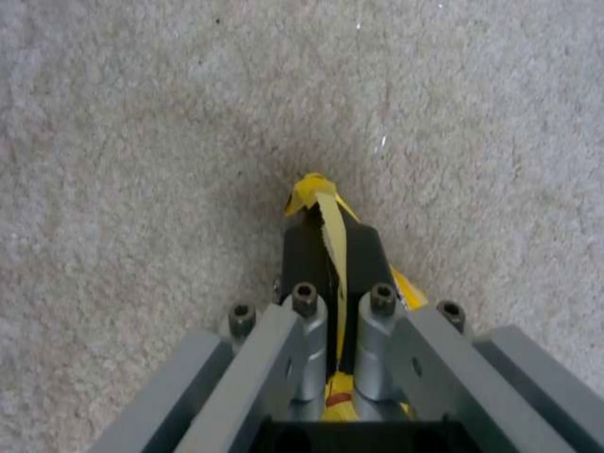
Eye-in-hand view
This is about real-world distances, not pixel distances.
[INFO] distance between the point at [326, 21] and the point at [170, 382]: 108 millimeters
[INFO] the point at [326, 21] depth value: 120 millimeters
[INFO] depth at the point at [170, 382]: 69 millimeters
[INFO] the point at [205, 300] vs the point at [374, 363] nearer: The point at [374, 363]
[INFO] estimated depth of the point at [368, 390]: 100 millimeters
